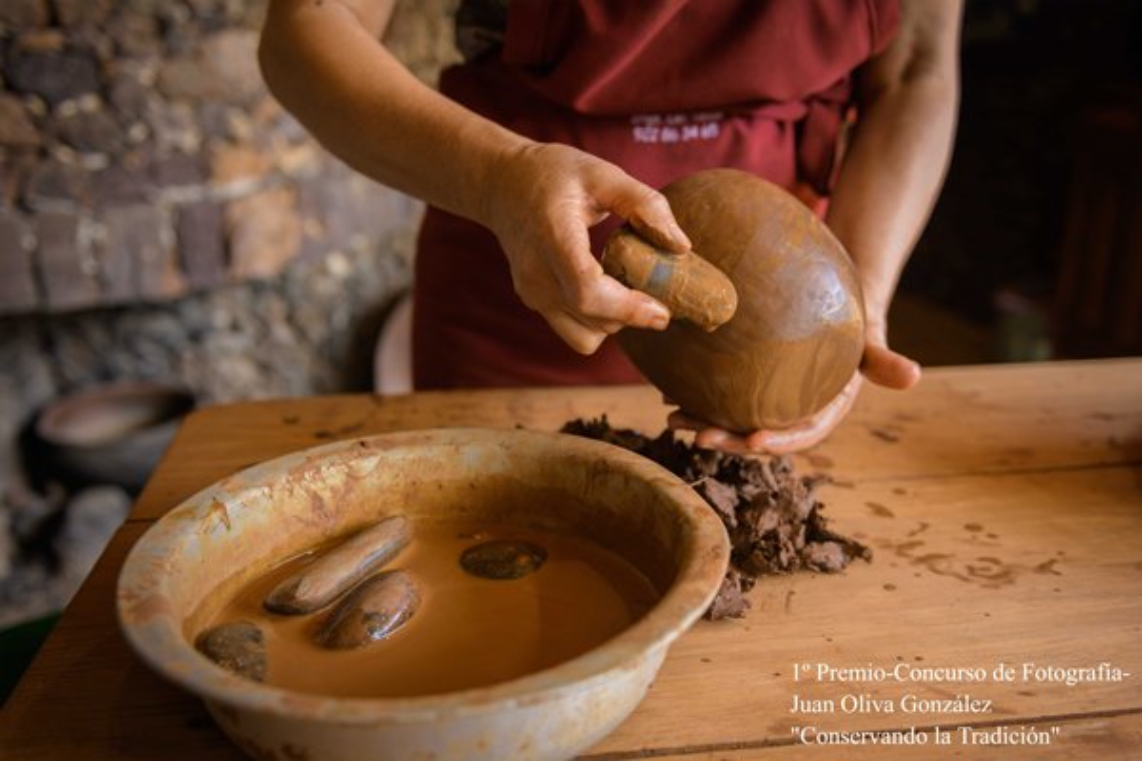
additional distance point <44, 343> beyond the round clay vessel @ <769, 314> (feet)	3.9
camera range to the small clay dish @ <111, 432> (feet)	7.7
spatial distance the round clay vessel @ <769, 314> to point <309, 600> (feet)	1.2
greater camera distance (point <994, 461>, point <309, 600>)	point <994, 461>
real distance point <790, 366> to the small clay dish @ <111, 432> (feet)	4.8
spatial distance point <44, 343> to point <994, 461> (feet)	4.9
